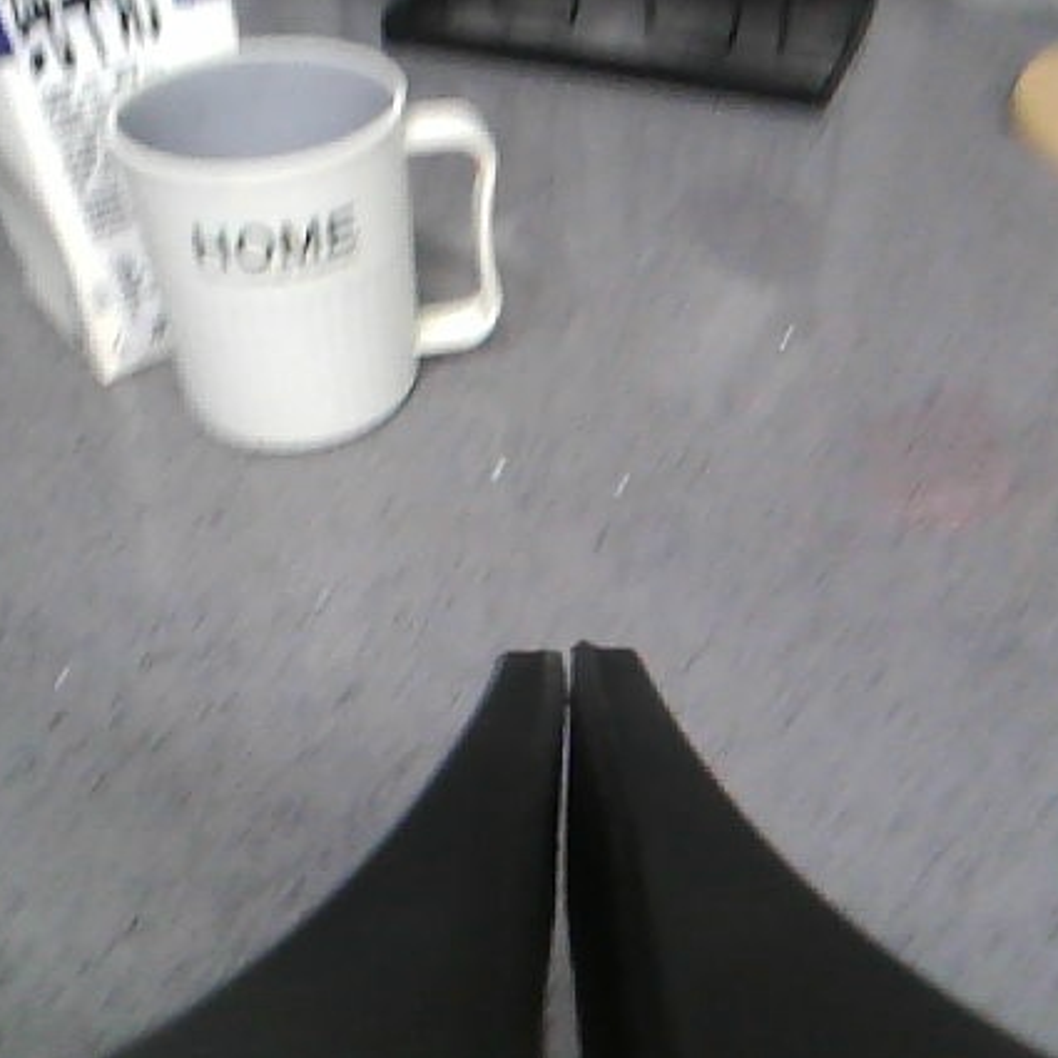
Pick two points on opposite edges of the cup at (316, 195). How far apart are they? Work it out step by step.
True size ~ 12.8 cm
Edge pixels: (271, 40), (383, 420)
Apparent size = sqrt((383 - 271)**2 + (420 - 40)**2) = 396 px
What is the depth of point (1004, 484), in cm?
38.4
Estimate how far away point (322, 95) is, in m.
0.40
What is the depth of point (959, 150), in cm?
55.1
